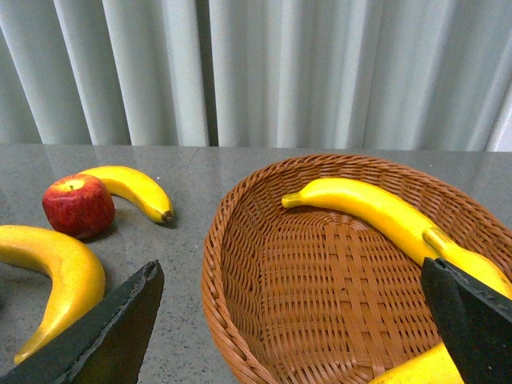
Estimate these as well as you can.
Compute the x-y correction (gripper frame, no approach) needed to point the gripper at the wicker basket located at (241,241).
left: 2.3 cm; down: 12.3 cm
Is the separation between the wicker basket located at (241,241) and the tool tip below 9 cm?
no
